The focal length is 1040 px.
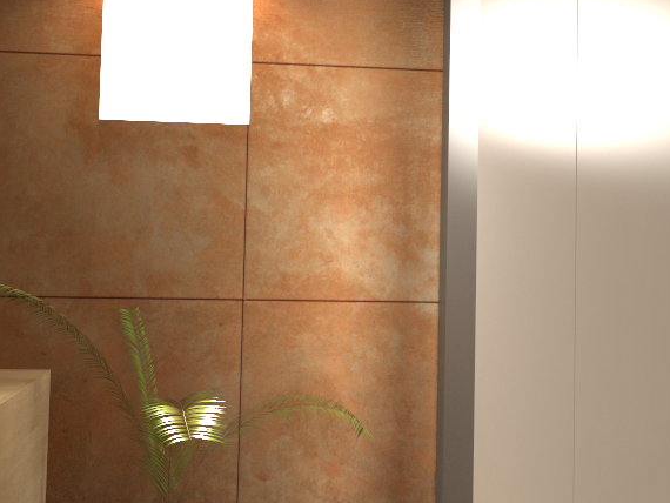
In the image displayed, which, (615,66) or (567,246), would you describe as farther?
(567,246)

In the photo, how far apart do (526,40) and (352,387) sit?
2.30m

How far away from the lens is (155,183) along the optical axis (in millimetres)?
4231

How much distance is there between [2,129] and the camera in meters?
4.17

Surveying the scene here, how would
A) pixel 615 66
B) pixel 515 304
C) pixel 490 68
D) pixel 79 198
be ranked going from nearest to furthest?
pixel 615 66, pixel 515 304, pixel 490 68, pixel 79 198

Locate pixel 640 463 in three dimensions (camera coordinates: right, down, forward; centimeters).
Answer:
(47, 33, 162)

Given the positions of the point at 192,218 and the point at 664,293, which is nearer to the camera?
the point at 664,293

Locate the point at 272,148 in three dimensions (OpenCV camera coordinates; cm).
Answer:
(-26, -42, 427)

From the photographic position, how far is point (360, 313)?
4.32m

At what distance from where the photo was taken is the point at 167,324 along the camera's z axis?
167 inches

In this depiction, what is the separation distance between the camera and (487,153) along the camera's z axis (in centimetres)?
263

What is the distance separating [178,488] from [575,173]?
2.77 m

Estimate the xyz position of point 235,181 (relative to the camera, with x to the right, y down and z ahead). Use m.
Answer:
(-0.40, -0.29, 4.26)

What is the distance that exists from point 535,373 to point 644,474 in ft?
1.94

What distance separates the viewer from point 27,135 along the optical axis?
4.18 metres

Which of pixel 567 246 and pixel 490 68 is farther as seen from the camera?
pixel 490 68

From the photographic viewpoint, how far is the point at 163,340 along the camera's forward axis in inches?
167

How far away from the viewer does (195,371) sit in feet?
13.9

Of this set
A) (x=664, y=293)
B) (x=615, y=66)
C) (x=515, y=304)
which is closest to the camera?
(x=664, y=293)

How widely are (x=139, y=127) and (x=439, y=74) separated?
1.26 m

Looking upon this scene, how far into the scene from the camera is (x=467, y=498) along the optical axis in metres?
3.32

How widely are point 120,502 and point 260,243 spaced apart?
1156mm

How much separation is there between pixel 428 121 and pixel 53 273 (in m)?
1.64
